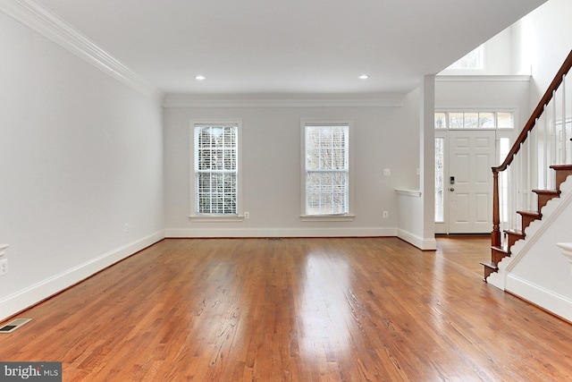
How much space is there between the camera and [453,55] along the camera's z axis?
441 centimetres

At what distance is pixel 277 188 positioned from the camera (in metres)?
6.72

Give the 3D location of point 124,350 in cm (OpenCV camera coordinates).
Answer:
(-99, 98, 226)

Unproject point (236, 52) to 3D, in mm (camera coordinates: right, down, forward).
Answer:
(-584, -1630, 4309)

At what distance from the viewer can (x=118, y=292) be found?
3.50 meters

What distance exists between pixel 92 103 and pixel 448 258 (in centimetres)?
481

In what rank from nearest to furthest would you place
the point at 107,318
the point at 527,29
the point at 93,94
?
1. the point at 107,318
2. the point at 93,94
3. the point at 527,29

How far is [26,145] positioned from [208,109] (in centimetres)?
385

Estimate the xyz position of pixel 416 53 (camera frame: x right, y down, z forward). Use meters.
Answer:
(1.56, -1.64, 4.37)

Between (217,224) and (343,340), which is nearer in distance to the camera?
(343,340)

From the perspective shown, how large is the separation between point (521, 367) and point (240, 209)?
5.19 metres

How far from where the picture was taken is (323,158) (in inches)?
267

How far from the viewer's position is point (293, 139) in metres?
6.71

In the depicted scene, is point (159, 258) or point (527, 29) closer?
point (159, 258)

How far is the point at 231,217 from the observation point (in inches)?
264

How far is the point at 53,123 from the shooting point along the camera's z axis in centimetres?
345

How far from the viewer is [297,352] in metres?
2.22

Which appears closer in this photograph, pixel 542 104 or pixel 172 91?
pixel 542 104

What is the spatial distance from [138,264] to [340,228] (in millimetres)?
3574

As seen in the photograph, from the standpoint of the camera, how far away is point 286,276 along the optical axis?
399cm

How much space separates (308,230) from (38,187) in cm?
444

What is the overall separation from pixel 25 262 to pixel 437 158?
6.52 meters

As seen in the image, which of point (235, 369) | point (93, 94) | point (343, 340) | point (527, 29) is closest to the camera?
point (235, 369)
